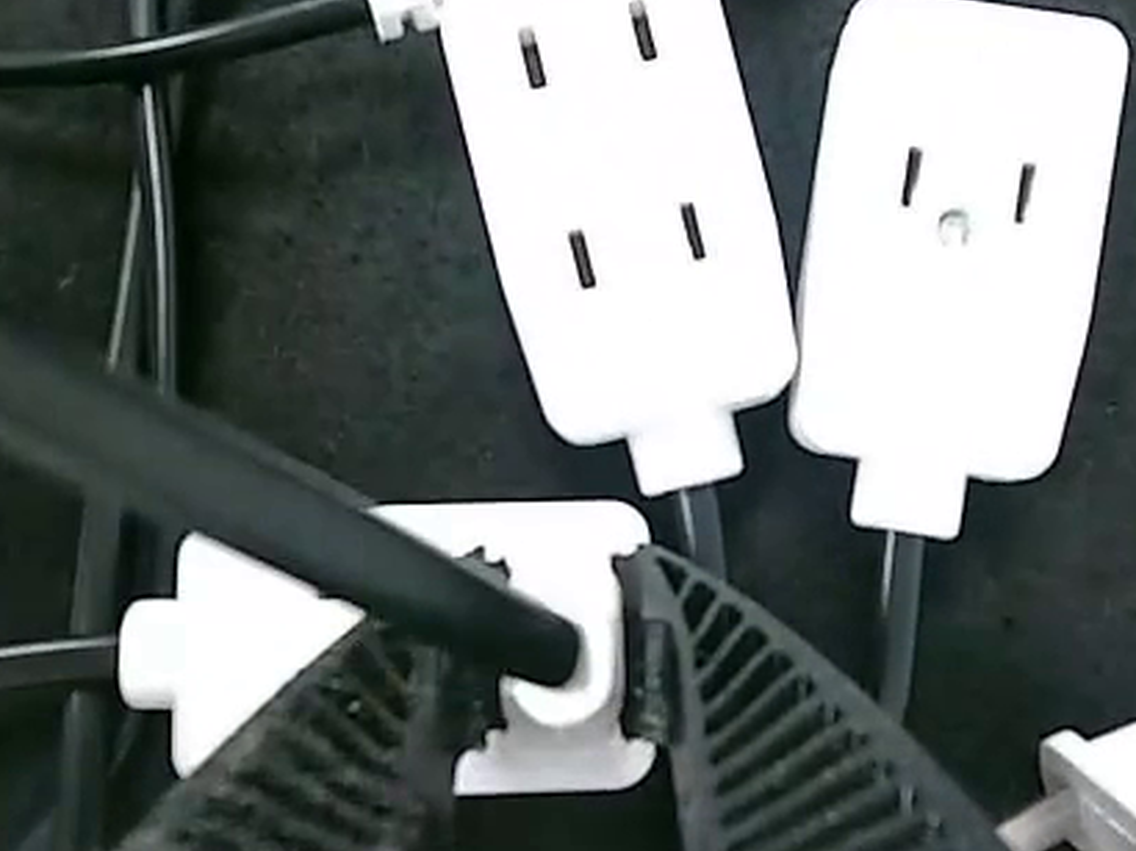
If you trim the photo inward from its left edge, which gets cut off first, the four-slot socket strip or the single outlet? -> the four-slot socket strip
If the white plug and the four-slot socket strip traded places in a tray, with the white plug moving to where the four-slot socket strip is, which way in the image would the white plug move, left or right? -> right
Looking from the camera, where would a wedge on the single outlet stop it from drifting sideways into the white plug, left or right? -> left
